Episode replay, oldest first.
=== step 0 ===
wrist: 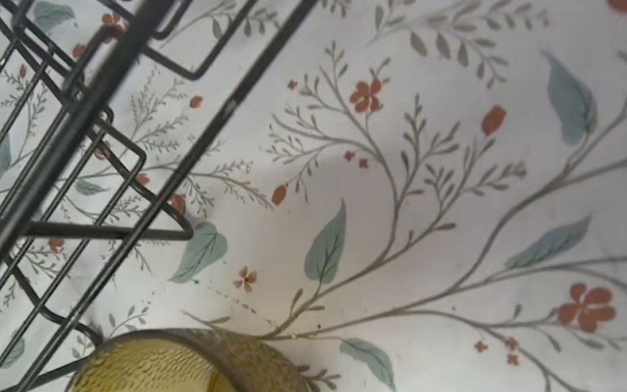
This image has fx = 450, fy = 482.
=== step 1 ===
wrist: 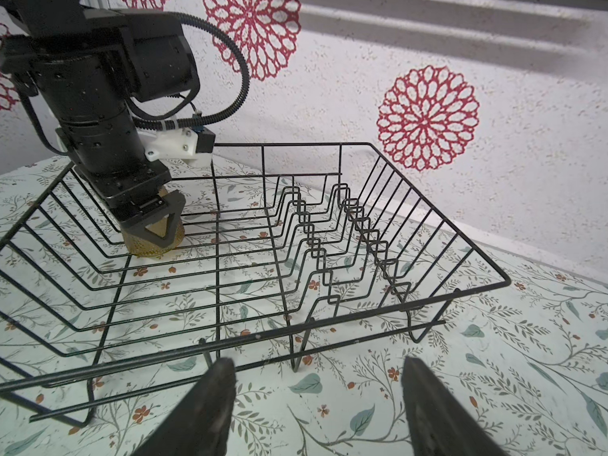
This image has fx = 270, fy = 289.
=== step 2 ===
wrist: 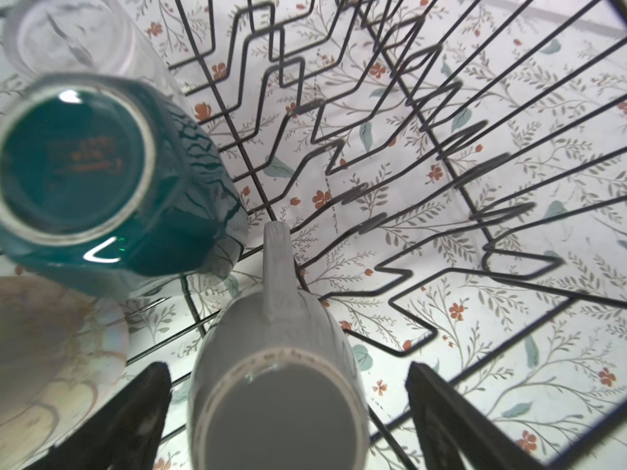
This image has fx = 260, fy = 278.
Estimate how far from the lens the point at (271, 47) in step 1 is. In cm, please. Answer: 51.7
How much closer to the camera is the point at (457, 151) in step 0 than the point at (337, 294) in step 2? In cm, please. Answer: 3.5
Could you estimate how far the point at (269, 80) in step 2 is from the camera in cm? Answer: 23.6
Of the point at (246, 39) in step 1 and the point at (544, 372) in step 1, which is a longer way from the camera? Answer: point at (246, 39) in step 1
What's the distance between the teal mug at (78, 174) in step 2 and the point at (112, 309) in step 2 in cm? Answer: 12.1
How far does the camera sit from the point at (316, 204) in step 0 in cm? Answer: 19.5
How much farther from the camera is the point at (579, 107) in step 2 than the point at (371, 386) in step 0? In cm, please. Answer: 11.4
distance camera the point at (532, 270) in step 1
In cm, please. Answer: 44.2
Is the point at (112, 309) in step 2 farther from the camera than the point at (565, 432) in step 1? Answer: No
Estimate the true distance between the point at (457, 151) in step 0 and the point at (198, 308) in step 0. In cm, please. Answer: 12.4
